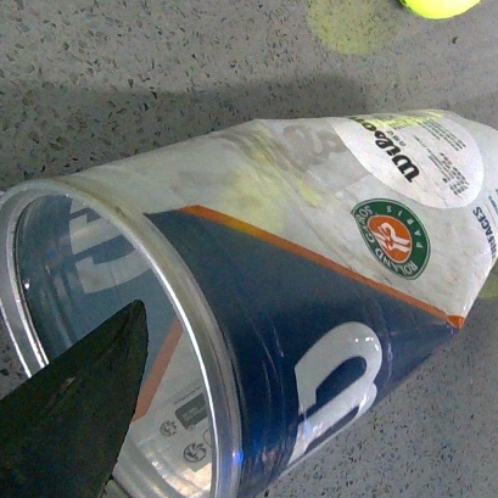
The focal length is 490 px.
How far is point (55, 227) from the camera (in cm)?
12.2
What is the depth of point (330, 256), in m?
0.121
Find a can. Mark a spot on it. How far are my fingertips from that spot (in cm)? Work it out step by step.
Where the fingertips would meet: pixel (339, 323), depth ≈ 10.2 cm
Can: pixel (303, 257), depth ≈ 11.2 cm
Forward = object depth - fingertip depth = 11.2 - 10.2 = 1.0 cm
Right of the fingertips ≈ -0.7 cm
Down from the fingertips ≈ -1.3 cm
Total distance = √(forward² + right² + down²) = √(1.0² + (-0.7)² + (-1.3)²) = 1.8 cm
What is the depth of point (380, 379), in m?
0.118
